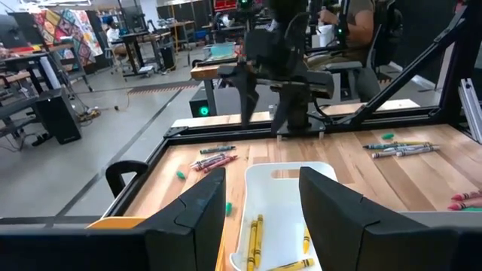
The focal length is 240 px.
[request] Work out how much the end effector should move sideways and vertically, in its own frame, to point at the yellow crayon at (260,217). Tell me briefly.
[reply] Move 1.8 centimetres to the right and 20.9 centimetres down.
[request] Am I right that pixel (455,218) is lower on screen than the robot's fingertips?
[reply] Yes.
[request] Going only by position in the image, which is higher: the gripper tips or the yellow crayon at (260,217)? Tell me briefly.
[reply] The gripper tips are higher in the image.
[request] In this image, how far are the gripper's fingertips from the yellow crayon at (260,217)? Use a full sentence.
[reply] From the fingertips, the distance to the yellow crayon at (260,217) comes to 31.9 centimetres.
